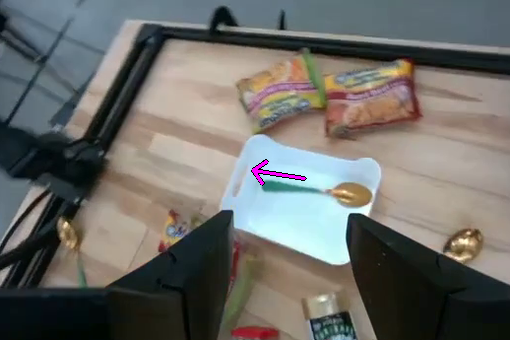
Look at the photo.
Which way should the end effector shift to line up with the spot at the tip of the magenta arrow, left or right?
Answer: Should be left.
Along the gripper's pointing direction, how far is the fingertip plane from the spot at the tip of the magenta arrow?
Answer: The spot at the tip of the magenta arrow: 37.2 centimeters.
